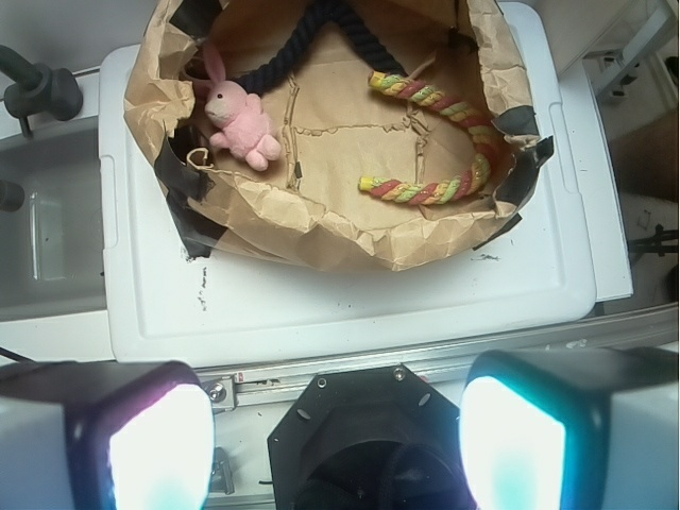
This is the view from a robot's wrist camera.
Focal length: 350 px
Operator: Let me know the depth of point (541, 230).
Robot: 30.8 cm
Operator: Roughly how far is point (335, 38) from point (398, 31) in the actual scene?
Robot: 5.6 cm
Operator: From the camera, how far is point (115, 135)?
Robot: 31.8 cm
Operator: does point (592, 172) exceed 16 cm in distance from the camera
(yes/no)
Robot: Yes
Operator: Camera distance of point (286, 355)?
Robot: 30.2 cm
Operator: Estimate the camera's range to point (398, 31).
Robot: 29.8 cm
